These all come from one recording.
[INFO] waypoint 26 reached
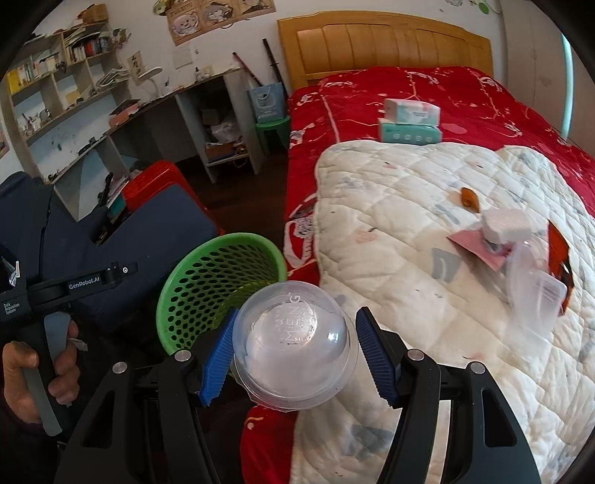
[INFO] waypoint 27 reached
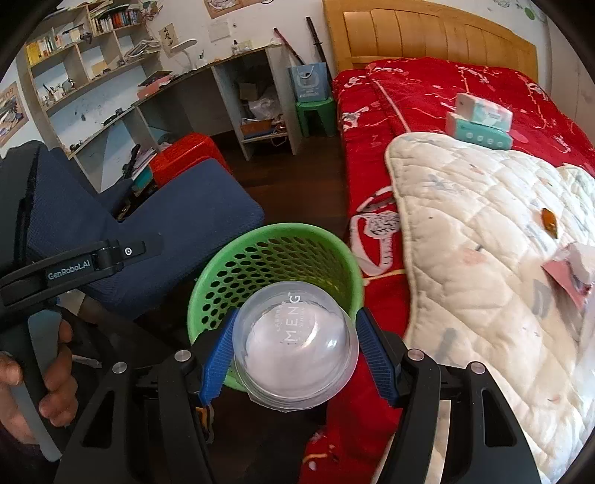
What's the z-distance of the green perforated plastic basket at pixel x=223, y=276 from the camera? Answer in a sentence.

The range from the camera to the green perforated plastic basket at pixel x=223, y=276 is 398 mm.

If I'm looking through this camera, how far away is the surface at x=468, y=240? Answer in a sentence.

Measured from the camera, the surface at x=468, y=240 is 188 mm away.

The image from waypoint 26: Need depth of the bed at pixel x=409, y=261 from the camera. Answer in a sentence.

Measured from the camera, the bed at pixel x=409, y=261 is 223 mm away.

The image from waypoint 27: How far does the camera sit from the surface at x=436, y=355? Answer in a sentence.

The depth of the surface at x=436, y=355 is 150 mm.

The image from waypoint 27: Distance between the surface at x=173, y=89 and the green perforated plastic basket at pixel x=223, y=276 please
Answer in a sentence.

distance from the surface at x=173, y=89 to the green perforated plastic basket at pixel x=223, y=276 is roughly 2070 mm

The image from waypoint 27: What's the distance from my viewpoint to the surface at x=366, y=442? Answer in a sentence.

As far as I can tell, the surface at x=366, y=442 is 153 mm from the camera.

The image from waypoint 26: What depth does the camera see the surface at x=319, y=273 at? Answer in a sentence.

Measured from the camera, the surface at x=319, y=273 is 300 mm away.

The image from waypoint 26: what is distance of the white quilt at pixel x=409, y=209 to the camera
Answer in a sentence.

Seen from the camera, the white quilt at pixel x=409, y=209 lies at a depth of 273 mm.

